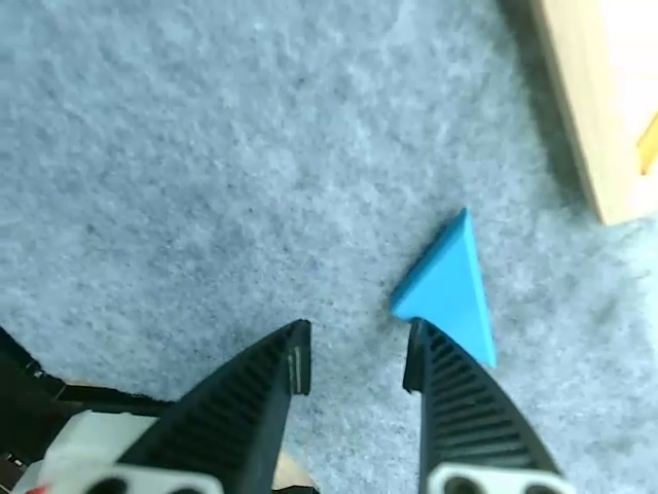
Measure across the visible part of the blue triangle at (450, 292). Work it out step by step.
Actual size ~ 2.4 cm
Edges: (392, 303), (482, 287)
Size in the image = sqrt((482 - 392)**2 + (303 - 287)**2) = 91 px
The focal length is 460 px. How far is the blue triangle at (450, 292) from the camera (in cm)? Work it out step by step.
Distance from the camera = focal length * actual size / size in the image = 460 * 2.4 / 91 = 12.1 cm
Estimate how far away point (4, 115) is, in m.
0.110
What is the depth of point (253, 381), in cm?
10.0
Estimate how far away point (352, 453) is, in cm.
16.2
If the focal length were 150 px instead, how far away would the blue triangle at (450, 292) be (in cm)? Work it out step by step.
Distance from the camera = focal length * actual size / size in the image = 150 * 2.4 / 91 = 4.0 cm
